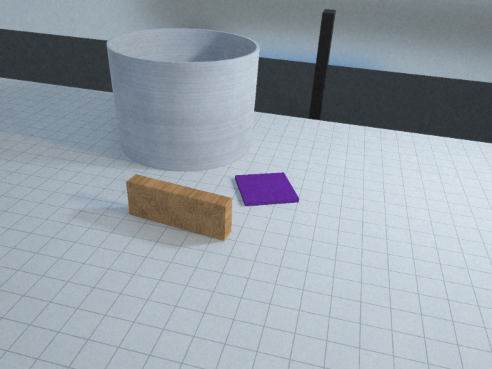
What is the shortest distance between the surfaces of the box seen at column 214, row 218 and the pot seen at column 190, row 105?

9.1 centimeters

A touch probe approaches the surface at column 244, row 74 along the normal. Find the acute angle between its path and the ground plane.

1 deg

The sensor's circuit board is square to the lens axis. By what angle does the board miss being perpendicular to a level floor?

30 deg

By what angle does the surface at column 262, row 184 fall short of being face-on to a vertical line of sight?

0 deg

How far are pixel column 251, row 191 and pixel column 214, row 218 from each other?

10.2 centimeters

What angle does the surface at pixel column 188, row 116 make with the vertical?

2 deg

